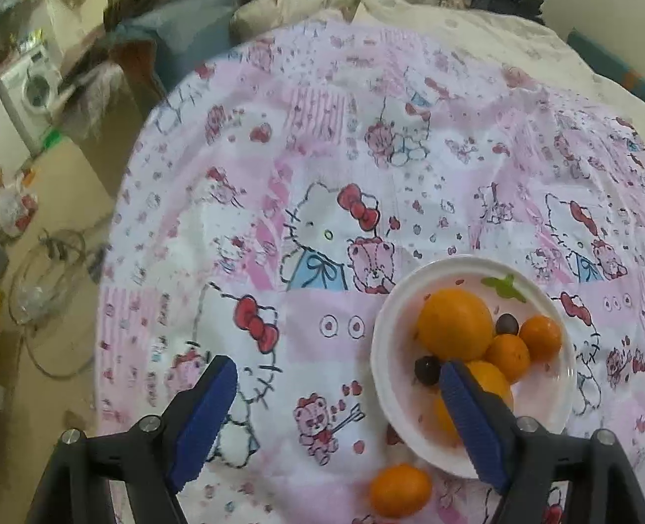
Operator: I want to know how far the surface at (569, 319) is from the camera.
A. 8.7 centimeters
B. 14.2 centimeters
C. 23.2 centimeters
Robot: C. 23.2 centimeters
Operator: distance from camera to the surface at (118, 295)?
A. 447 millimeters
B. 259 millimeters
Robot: B. 259 millimeters
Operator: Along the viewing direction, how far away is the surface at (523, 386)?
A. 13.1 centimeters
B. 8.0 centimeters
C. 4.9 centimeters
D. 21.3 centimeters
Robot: D. 21.3 centimeters
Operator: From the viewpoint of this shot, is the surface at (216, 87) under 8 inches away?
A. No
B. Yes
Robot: A. No
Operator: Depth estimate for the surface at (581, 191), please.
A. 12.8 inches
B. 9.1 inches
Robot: A. 12.8 inches
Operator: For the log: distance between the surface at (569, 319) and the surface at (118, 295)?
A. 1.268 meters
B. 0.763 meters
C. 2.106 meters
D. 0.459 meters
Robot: D. 0.459 meters
